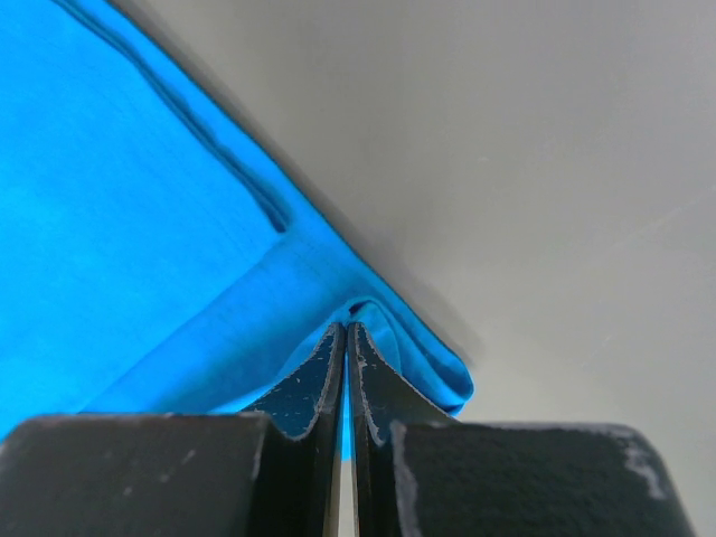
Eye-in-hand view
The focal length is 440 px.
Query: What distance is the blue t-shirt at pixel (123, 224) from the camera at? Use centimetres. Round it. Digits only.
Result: 17
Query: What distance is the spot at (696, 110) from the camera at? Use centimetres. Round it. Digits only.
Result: 13
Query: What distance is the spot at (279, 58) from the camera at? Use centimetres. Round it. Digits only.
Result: 14
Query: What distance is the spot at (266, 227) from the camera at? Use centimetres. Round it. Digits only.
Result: 16
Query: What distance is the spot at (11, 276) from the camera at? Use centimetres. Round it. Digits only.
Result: 19
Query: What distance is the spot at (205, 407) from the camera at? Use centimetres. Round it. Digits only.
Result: 21
